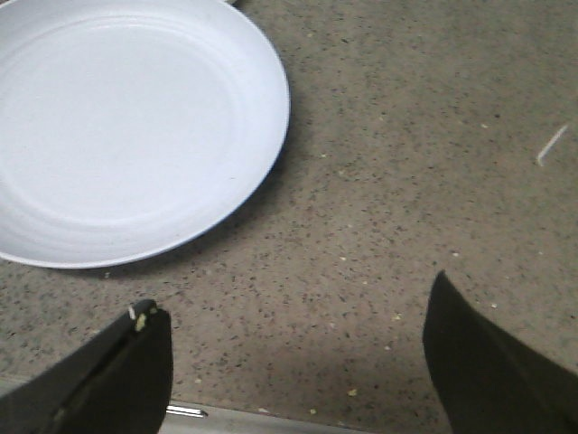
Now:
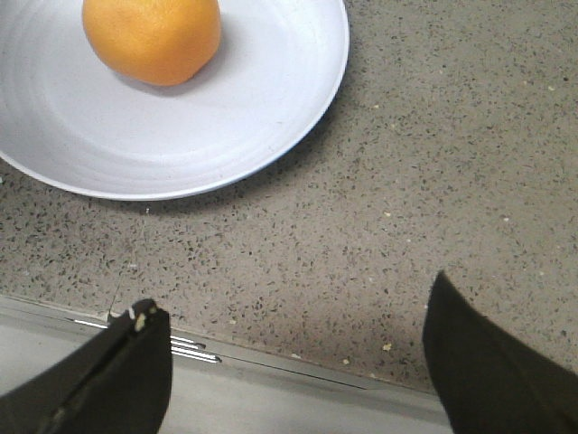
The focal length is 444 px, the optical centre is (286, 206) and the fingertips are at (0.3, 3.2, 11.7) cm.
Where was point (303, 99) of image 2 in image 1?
[253, 153]
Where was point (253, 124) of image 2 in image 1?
[208, 181]
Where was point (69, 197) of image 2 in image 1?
[28, 268]
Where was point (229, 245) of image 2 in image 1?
[191, 302]
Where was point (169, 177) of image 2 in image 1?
[126, 240]
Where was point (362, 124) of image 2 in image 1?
[312, 173]
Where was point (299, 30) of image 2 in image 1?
[244, 90]
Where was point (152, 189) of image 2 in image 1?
[110, 254]
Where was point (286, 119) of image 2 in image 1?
[239, 174]
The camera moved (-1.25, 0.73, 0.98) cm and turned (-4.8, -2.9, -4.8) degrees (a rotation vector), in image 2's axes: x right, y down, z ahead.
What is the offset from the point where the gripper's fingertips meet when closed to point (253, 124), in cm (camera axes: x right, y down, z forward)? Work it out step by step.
Match in image 1: (208, 181)
Lens distortion: small
Corrected for the turn = (208, 181) rotated by (4.8, 2.9, 4.8) degrees = (234, 138)
Shift in x = 234 - 253 = -19 px
Pixels from centre = 234 - 286 = -52 px
Depth = (focal length * move right - pixels from centre * move ahead) / shift = (444 * (-1.25) - (-52) * 0.98) / (-19) = (-555 - (-50.96)) / (-19) = -504.04 / (-19) = 26.5 cm
Right of the camera = (x - centre x) * depth / focal length = (253 - 286) * 26.5 / 444 = -2.0 cm
Down from the camera = (y - centre y) * depth / focal length = (124 - 206) * 26.5 / 444 = -4.9 cm
From the fingertips = (right, down, depth) - fingertips = (-2.0, -4.9, 26.5) - (0.3, 3.2, 11.7) = (-2.3, -8.1, 14.8) cm
Would the fingertips close on that exact spot? no
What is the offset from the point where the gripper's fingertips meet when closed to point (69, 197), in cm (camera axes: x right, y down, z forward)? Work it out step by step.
Match in image 1: (28, 268)
Lens distortion: small, but the parallax is too slight for a reliable depth
Depth ~ 24.9 cm
Right of the camera = (x - centre x) * depth / focal length = (69 - 286) * 24.9 / 444 = -12.2 cm
Down from the camera = (y - centre y) * depth / focal length = (197 - 206) * 24.9 / 444 = -0.5 cm
From the fingertips = (right, down, depth) - fingertips = (-12.2, -0.5, 24.9) - (0.3, 3.2, 11.7) = (-12.5, -3.7, 13.2) cm
Would the fingertips close on that exact spot? no
